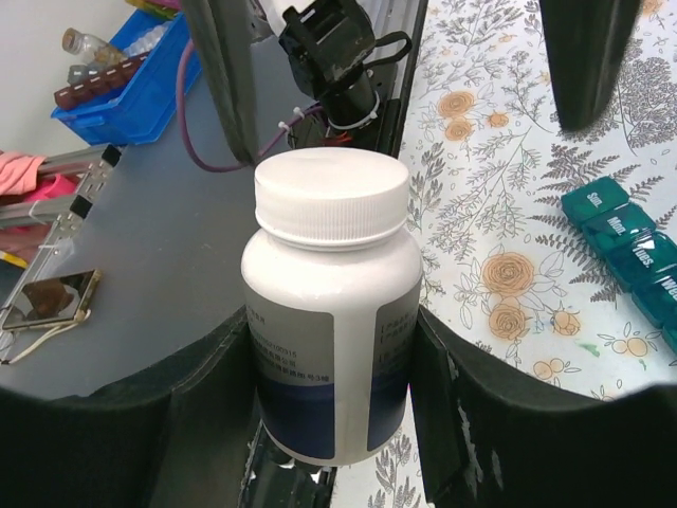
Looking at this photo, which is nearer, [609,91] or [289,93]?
[609,91]

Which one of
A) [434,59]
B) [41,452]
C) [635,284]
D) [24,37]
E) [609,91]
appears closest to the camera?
[41,452]

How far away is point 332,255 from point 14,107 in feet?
3.365

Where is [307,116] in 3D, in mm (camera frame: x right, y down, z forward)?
(-42, -187, 547)

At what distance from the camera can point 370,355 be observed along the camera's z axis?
0.107 m

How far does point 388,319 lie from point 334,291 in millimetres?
17

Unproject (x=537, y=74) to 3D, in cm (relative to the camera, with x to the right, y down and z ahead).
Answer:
(20.5, -18.9, 42.4)

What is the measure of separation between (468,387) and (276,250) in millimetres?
53

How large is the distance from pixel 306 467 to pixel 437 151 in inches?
12.52

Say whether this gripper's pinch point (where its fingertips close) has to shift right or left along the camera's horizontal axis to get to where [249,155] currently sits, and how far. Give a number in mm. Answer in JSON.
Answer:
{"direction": "left", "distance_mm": 23}

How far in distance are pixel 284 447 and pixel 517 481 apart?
0.279 feet

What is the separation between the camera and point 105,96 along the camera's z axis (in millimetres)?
716

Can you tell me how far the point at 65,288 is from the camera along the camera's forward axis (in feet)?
1.840

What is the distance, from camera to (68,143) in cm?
90.7

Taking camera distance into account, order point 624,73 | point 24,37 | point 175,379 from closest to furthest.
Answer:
point 175,379
point 624,73
point 24,37

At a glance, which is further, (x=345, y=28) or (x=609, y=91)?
(x=345, y=28)

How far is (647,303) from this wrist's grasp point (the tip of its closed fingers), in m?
0.230

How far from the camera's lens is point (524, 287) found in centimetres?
32.2

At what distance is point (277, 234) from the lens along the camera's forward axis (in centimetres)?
9.8

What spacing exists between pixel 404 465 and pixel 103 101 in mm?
756

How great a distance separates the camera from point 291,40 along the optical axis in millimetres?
388

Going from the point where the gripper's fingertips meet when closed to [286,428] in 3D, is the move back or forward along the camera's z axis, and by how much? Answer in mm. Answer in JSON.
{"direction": "back", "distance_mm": 27}

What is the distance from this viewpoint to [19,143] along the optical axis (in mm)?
847

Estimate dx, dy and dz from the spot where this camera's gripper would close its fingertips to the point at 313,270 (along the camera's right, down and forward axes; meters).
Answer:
(-0.005, -0.016, -0.052)

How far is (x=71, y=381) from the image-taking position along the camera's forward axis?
48.0cm

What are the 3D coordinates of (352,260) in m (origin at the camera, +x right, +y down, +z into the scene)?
(0.003, 0.001, 0.098)

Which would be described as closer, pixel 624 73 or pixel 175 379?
pixel 175 379
